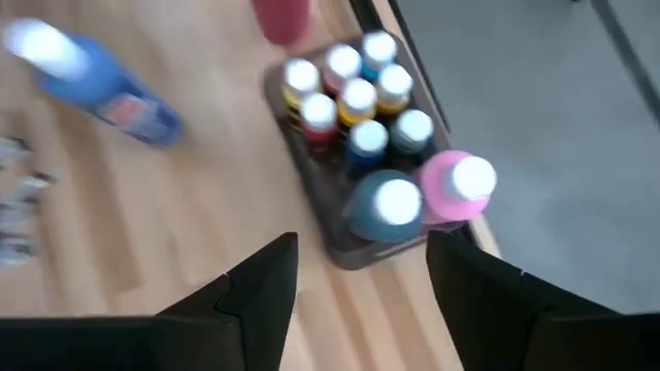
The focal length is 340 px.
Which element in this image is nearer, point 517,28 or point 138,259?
point 138,259

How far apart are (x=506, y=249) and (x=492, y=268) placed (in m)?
1.313

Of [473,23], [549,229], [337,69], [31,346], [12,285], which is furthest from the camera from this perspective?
[473,23]

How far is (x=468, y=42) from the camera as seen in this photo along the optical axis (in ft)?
4.506

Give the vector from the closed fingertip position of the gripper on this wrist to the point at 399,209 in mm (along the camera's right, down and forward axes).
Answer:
(27, -5, 91)

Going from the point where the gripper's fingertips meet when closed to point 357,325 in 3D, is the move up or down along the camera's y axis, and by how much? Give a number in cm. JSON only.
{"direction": "down", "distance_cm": 12.5}

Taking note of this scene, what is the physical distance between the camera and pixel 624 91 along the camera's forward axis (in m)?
1.374

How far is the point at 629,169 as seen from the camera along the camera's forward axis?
131.5 centimetres

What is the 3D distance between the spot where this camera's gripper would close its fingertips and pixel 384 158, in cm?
21.1

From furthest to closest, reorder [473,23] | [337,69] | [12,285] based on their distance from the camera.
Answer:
1. [473,23]
2. [12,285]
3. [337,69]

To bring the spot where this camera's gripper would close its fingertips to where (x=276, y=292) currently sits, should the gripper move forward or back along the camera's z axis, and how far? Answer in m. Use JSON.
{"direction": "back", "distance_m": 0.032}

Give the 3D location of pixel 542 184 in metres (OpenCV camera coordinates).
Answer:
(0.796, -0.010, 1.282)

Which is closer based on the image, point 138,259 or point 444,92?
point 138,259

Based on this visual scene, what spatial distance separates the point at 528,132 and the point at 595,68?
1.418 ft

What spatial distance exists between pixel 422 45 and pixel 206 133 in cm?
122.1

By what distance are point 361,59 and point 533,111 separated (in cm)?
131.0

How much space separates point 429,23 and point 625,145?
3.066 ft

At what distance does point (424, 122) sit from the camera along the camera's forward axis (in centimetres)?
27.6

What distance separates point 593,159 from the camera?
51.73 inches

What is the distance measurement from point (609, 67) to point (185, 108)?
171.4cm

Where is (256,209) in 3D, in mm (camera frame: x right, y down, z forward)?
(-87, 24, 362)

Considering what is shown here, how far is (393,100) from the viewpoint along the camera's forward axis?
0.957 feet

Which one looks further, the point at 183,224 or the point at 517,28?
the point at 517,28

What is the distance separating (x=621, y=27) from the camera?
142.3 cm

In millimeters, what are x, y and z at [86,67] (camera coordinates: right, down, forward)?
(-174, -83, 229)

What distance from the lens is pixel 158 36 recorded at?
38.9 cm

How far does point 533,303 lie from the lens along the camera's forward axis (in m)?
0.060
